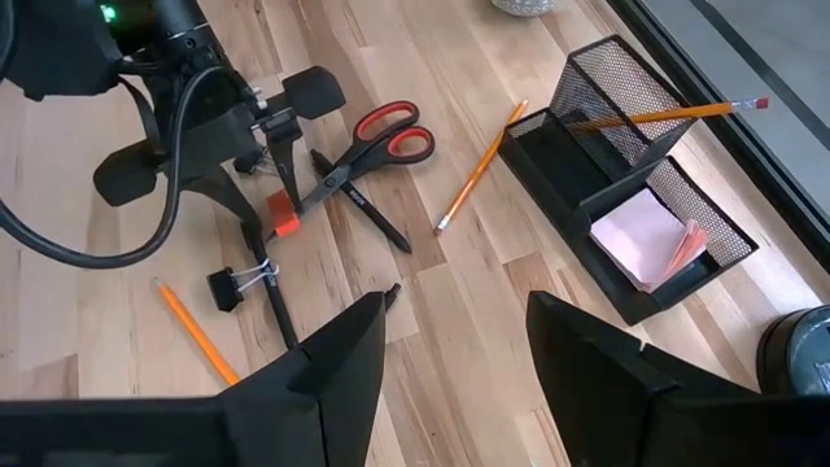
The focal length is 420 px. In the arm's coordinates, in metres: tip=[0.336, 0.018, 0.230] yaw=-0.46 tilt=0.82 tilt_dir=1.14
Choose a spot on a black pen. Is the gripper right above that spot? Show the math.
Black pen: pixel (324, 167)
Going straight down, the gripper lands at: (446, 397)
Gap right in the image ≈ -0.112 m
Gap up in the image ≈ 0.201 m
Image right, in the arm's axes = (cos(yaw), sin(yaw)) = (cos(-0.46), sin(-0.46)) = (0.896, -0.444)
Image up, in the arm's axes = (-sin(yaw), cos(yaw)) = (0.444, 0.896)
Move = gap right × image right + gap up × image up = -0.112 × (0.896, -0.444) + 0.201 × (0.444, 0.896) = (-0.011, 0.230) m
New position = tip + move = (0.336, 0.018) + (-0.011, 0.230) = (0.325, 0.248) m
Distance to move = √((-0.011)² + 0.230²) = 0.230 m
Lined up (within 0.02 m)? 0.230 ≥ 0.02, so no
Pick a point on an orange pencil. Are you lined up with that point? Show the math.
Orange pencil: pixel (169, 293)
Going straight down, the gripper lands at: (446, 397)
Gap right in the image ≈ -0.229 m
Gap up in the image ≈ 0.076 m
Image right, in the arm's axes = (cos(yaw), sin(yaw)) = (cos(-0.46), sin(-0.46)) = (0.896, -0.444)
Image up, in the arm's axes = (-sin(yaw), cos(yaw)) = (0.444, 0.896)
Move = gap right × image right + gap up × image up = -0.229 × (0.896, -0.444) + 0.076 × (0.444, 0.896) = (-0.171, 0.170) m
New position = tip + move = (0.336, 0.018) + (-0.171, 0.170) = (0.165, 0.188) m
Distance to move = √((-0.171)² + 0.170²) = 0.241 m
Lined up (within 0.02 m)? 0.241 ≥ 0.02, so no
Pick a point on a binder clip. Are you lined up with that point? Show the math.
Binder clip: pixel (223, 280)
Going straight down, the gripper lands at: (446, 397)
Gap right in the image ≈ -0.182 m
Gap up in the image ≈ 0.085 m
Image right, in the arm's axes = (cos(yaw), sin(yaw)) = (cos(-0.46), sin(-0.46)) = (0.896, -0.444)
Image up, in the arm's axes = (-sin(yaw), cos(yaw)) = (0.444, 0.896)
Move = gap right × image right + gap up × image up = -0.182 × (0.896, -0.444) + 0.085 × (0.444, 0.896) = (-0.125, 0.157) m
New position = tip + move = (0.336, 0.018) + (-0.125, 0.157) = (0.211, 0.175) m
Distance to move = √((-0.125)² + 0.157²) = 0.201 m
Lined up (within 0.02 m)? 0.201 ≥ 0.02, so no
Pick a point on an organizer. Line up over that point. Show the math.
Organizer: pixel (580, 169)
Going straight down, the gripper lands at: (446, 397)
Gap right in the image ≈ 0.126 m
Gap up in the image ≈ 0.194 m
Image right, in the arm's axes = (cos(yaw), sin(yaw)) = (cos(-0.46), sin(-0.46)) = (0.896, -0.444)
Image up, in the arm's axes = (-sin(yaw), cos(yaw)) = (0.444, 0.896)
Move = gap right × image right + gap up × image up = 0.126 × (0.896, -0.444) + 0.194 × (0.444, 0.896) = (0.199, 0.118) m
New position = tip + move = (0.336, 0.018) + (0.199, 0.118) = (0.535, 0.136) m
Distance to move = √(0.199² + 0.118²) = 0.231 m
Lined up before moving (within 0.02 m)? 0.231 ≥ 0.02, so no
